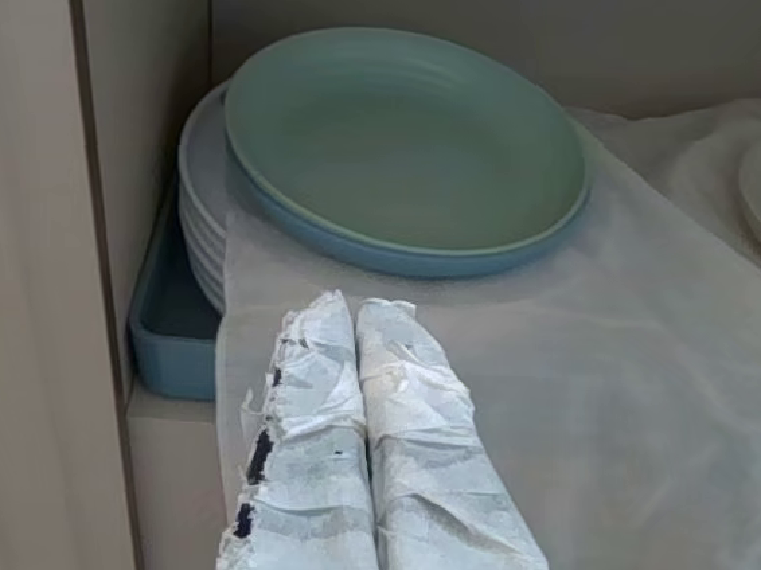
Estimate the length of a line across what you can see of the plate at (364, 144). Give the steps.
Physical size ≈ 18.4 cm
Opposite edges: (225, 112), (582, 194)
Apparent size = √((582 - 225)² + (194 - 112)²) = 366 px
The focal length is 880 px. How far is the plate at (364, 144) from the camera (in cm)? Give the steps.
Distance = focal length × physical size / apparent size = 880 × 18.4 / 366 = 44.2 cm
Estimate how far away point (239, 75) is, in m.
0.453
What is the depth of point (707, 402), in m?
0.378
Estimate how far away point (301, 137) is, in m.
0.462
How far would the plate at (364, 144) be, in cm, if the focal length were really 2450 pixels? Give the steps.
Distance = focal length × physical size / apparent size = 2450 × 18.4 / 366 = 123.2 cm
